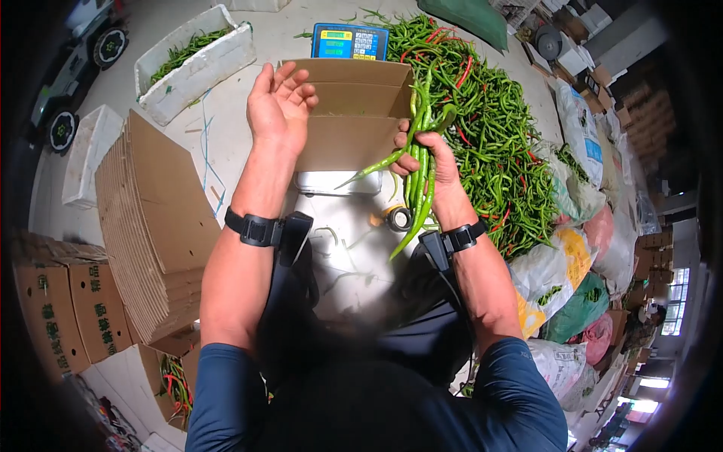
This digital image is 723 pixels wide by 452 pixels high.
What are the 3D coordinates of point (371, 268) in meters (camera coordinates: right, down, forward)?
(0.033, 0.200, 0.828)

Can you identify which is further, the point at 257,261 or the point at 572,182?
the point at 572,182

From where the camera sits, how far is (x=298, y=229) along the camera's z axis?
0.277 metres

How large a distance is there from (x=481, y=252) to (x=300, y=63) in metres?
0.835

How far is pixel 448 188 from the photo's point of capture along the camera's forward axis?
351mm

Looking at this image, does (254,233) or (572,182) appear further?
(572,182)

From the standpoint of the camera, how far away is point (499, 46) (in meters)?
1.210

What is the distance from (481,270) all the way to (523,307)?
0.578 meters

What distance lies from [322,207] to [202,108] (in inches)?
30.46

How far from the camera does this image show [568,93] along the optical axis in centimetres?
111.8

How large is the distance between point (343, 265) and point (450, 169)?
0.612 meters

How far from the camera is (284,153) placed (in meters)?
0.258

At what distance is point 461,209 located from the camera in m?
0.347

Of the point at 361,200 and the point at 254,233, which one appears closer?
the point at 254,233

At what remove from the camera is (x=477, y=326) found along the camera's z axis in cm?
32.8

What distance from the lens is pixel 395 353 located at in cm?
42.6

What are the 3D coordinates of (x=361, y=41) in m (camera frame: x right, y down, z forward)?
(-0.004, -0.546, 0.586)

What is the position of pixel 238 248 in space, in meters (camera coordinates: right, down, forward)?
(-0.147, 0.042, 0.244)

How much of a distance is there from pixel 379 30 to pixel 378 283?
875 mm

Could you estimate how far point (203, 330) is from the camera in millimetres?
217

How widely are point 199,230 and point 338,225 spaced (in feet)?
1.607
